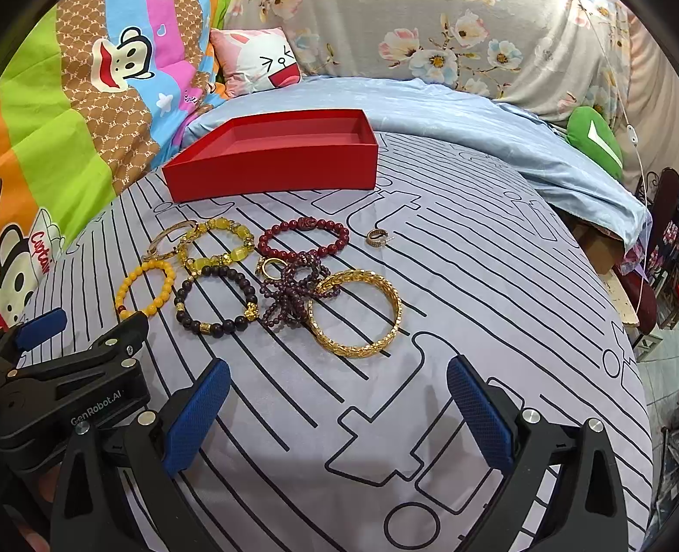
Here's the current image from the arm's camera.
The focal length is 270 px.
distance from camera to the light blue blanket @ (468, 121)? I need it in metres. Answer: 0.496 m
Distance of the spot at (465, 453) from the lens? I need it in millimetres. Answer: 99 mm
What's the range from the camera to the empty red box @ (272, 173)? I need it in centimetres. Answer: 25.5 cm
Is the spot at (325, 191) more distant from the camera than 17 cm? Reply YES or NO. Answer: YES
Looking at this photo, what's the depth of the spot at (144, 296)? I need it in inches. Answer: 6.9 in
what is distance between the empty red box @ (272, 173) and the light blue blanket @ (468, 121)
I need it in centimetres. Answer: 50.6 cm
